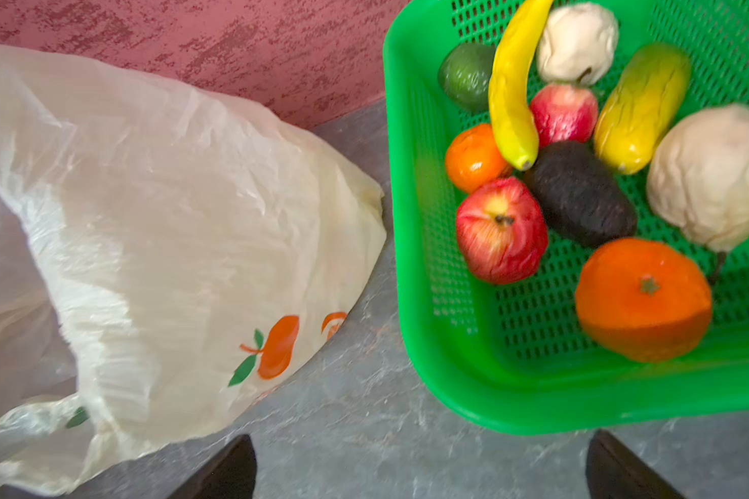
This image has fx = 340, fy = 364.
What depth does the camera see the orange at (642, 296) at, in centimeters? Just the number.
19

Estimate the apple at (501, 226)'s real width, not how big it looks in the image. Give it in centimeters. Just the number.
6

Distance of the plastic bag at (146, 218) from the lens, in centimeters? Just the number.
17

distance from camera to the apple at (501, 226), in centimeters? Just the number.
23

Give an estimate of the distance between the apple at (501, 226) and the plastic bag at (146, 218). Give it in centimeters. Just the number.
20

